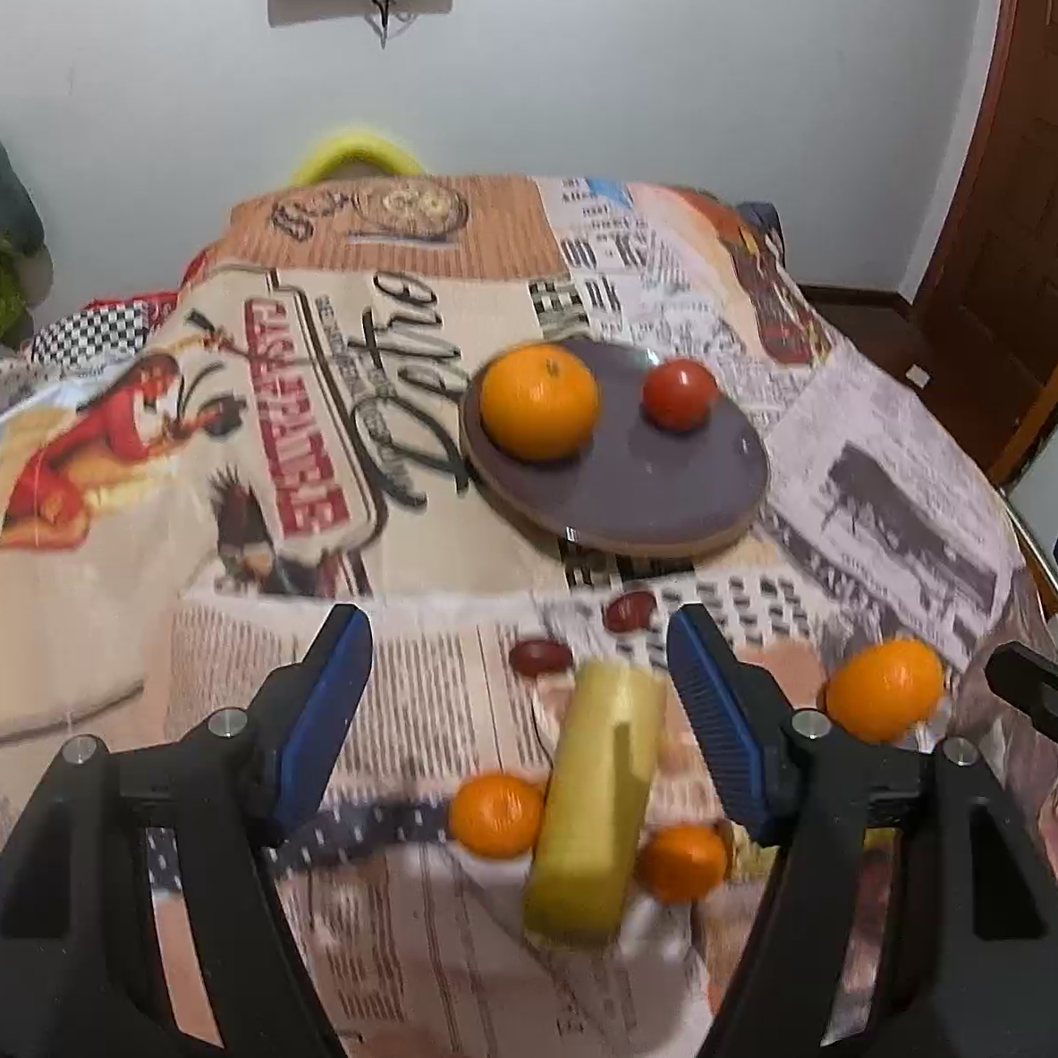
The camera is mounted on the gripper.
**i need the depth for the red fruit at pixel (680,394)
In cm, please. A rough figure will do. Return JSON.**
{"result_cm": 33}

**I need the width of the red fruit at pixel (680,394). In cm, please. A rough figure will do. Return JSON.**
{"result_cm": 5}

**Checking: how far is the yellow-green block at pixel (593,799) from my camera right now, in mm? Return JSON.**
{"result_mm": 160}

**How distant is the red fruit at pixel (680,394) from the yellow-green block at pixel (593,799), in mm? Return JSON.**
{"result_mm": 246}

